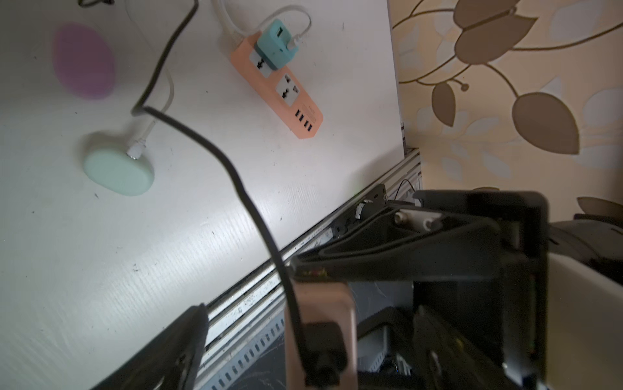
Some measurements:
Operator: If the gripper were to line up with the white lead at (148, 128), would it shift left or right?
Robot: Left
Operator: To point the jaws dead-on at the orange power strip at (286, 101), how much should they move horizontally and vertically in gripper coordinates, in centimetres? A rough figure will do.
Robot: Left: 4 centimetres, up: 6 centimetres
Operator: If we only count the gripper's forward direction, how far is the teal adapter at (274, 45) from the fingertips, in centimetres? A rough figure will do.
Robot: ~25 centimetres
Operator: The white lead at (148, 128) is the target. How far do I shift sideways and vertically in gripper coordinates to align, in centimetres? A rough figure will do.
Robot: Left: 19 centimetres, up: 4 centimetres
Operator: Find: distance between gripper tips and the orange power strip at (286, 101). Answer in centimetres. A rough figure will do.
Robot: ~30 centimetres
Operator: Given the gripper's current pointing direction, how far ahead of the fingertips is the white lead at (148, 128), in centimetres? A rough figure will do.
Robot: ~20 centimetres
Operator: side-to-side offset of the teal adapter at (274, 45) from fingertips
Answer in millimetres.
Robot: Left: 44 millimetres
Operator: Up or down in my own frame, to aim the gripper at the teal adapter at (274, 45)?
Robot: Up
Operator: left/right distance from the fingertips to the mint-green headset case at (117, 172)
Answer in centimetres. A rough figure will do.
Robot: Left: 19 centimetres
